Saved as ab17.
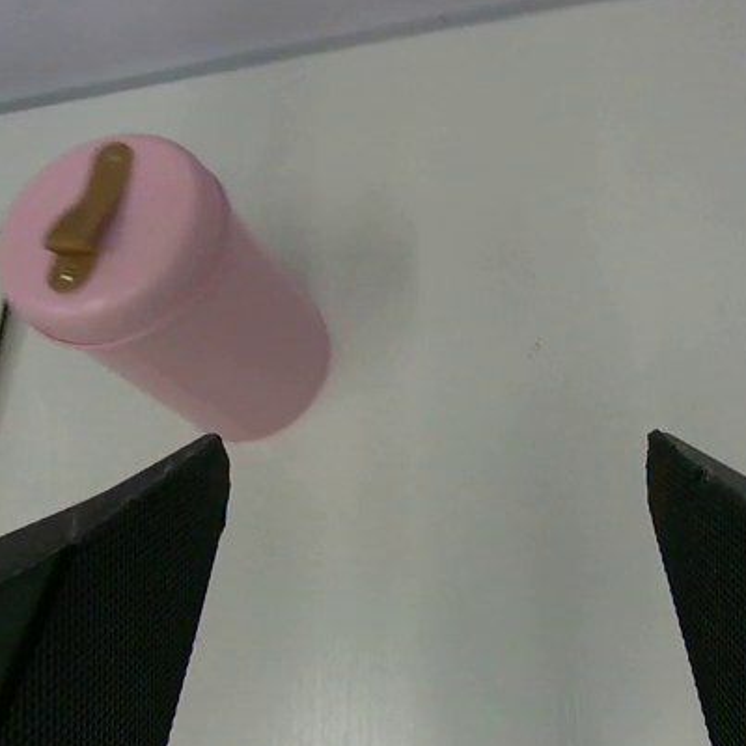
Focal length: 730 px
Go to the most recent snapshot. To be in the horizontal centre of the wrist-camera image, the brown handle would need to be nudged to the right.
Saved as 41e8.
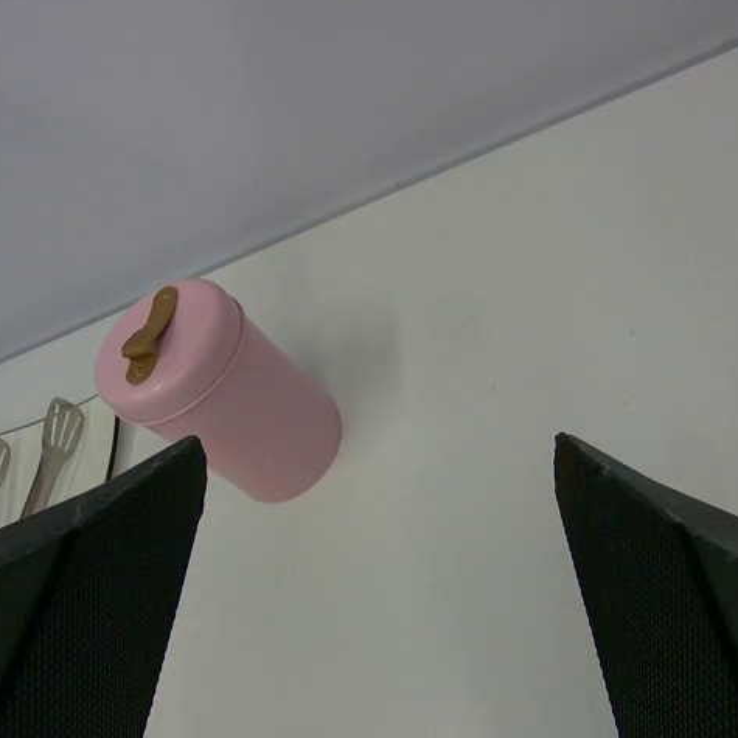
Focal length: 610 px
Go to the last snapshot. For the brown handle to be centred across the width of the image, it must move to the right.
